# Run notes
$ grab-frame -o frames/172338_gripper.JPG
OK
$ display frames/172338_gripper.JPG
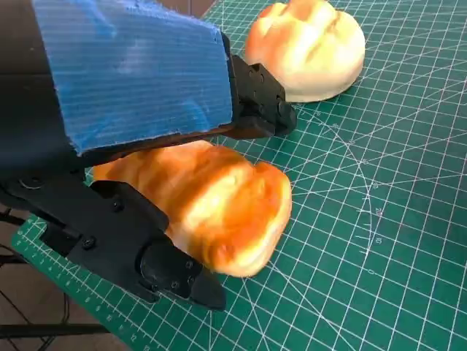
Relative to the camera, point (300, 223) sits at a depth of 156 mm.
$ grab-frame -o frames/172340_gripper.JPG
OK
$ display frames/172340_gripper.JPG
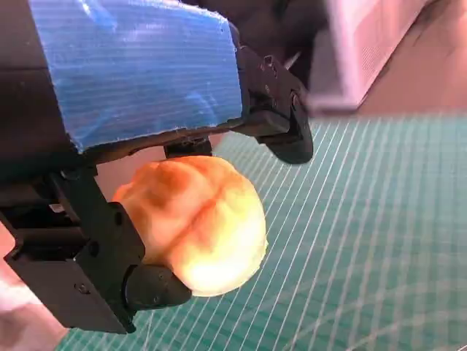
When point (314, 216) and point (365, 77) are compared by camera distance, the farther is point (365, 77).
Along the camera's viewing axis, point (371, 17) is 1315 mm out.
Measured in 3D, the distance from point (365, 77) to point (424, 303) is 1489 mm.
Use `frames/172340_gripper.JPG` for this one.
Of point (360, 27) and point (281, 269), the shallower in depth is point (281, 269).
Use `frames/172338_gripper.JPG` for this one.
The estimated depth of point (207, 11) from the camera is 297 mm.
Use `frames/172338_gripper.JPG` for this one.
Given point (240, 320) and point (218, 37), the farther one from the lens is point (240, 320).
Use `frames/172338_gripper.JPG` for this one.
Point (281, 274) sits 145 mm from the camera.
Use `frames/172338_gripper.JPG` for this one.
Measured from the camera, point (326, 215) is 155 mm away.
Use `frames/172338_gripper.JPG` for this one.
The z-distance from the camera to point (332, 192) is 161 mm.
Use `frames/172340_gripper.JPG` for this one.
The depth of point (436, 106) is 1213 mm.
